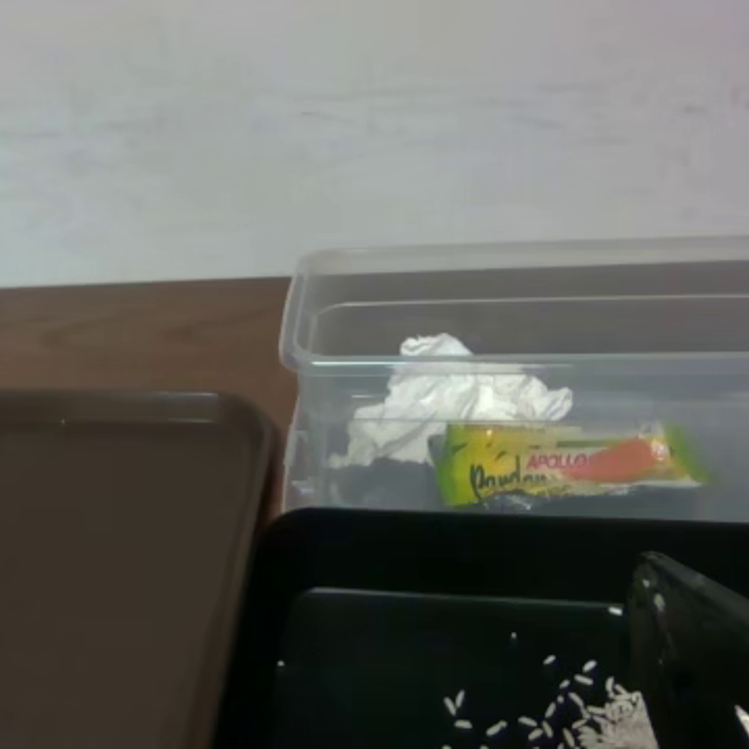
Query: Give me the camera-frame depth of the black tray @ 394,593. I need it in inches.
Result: 11.9 inches
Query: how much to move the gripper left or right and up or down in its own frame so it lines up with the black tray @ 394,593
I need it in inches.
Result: right by 2.0 inches and down by 5.7 inches
